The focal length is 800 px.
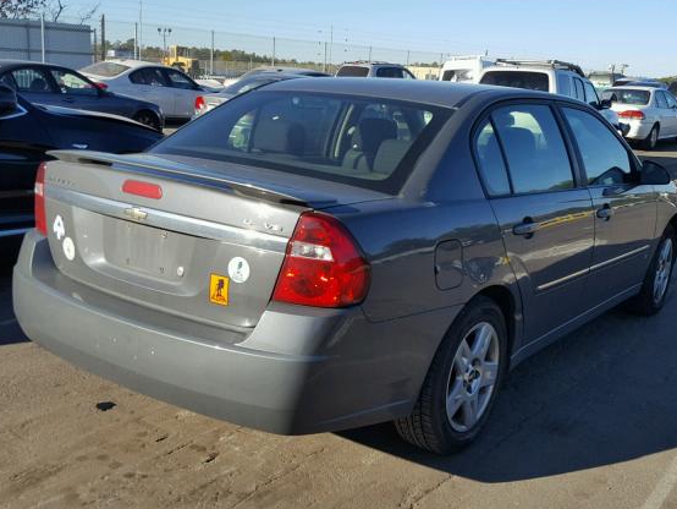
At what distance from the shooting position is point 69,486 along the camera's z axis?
3197 millimetres

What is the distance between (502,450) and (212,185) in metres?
1.89

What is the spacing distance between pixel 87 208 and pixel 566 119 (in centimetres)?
281

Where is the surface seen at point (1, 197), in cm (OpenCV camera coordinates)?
(-232, -39, 556)

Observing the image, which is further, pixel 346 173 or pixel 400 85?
pixel 400 85

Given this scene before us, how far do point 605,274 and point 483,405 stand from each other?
63.5 inches

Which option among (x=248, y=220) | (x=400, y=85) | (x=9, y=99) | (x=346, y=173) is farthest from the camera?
(x=9, y=99)

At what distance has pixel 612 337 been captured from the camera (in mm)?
5596

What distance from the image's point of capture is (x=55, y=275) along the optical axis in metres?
3.61

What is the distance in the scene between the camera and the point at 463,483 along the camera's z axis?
3.47 m

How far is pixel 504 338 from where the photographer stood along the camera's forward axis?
3879mm

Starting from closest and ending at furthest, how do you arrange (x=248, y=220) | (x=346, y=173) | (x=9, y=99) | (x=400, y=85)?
(x=248, y=220)
(x=346, y=173)
(x=400, y=85)
(x=9, y=99)

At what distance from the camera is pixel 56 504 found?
3.06 meters

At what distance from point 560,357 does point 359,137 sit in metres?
2.25

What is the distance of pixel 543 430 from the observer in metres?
4.03

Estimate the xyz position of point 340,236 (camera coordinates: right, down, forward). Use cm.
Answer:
(1, -6, 290)

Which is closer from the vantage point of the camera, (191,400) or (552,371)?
(191,400)

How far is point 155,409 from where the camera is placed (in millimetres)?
3927

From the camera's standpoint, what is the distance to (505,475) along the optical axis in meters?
3.56

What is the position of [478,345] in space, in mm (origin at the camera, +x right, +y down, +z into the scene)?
(646, 420, 3679)

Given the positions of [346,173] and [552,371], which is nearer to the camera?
[346,173]

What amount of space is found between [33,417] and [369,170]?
1.94 meters

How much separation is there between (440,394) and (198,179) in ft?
4.47
